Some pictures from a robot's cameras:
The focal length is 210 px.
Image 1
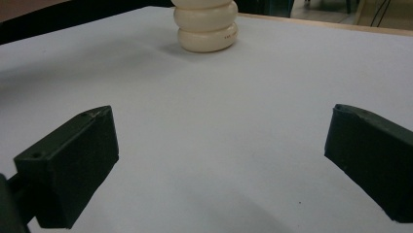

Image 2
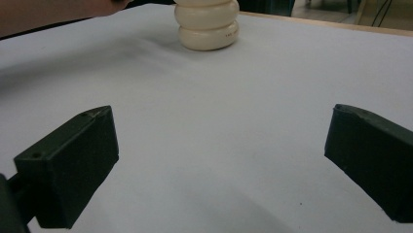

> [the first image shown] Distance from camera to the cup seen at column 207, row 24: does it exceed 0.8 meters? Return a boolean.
false
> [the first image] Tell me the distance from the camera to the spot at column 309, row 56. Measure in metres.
0.292 meters
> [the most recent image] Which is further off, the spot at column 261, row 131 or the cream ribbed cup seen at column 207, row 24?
the cream ribbed cup seen at column 207, row 24
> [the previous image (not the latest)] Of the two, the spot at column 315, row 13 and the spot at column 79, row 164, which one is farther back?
the spot at column 315, row 13
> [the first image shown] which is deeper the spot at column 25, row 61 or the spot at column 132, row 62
the spot at column 25, row 61
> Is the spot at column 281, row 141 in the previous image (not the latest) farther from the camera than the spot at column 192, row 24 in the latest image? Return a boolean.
false
